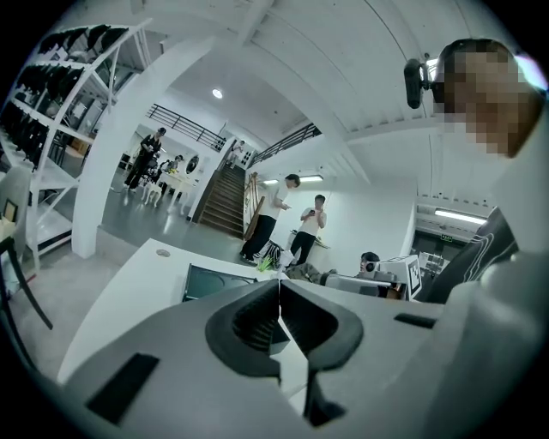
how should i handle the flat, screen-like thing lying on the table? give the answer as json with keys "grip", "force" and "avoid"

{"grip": "hold it by the edges", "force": "gentle", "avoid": "pressing on the flat face or bending it"}

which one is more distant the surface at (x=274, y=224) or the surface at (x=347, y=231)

The surface at (x=347, y=231).

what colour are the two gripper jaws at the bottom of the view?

black

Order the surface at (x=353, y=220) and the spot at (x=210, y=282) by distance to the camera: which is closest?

The spot at (x=210, y=282).

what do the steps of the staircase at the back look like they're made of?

they look like they're made of wood.

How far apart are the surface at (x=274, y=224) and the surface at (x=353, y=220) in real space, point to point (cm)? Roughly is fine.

177 cm.

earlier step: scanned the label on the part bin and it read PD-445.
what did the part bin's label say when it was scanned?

PD-445

